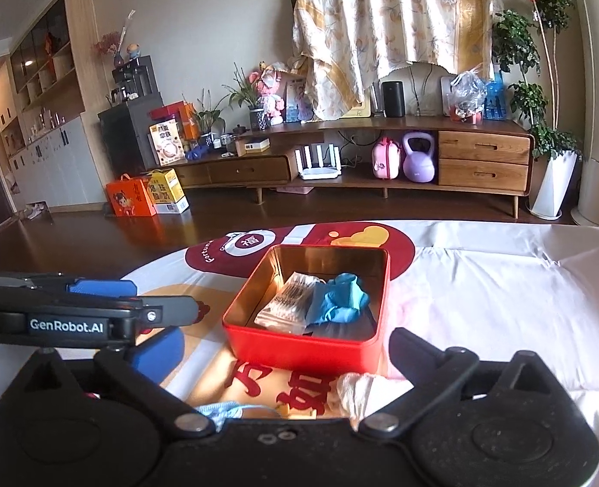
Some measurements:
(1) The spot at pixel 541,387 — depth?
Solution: about 0.065 m
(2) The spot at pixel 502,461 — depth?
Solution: about 0.038 m
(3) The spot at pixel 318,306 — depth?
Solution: about 0.377 m
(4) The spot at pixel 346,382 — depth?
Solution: about 0.279 m
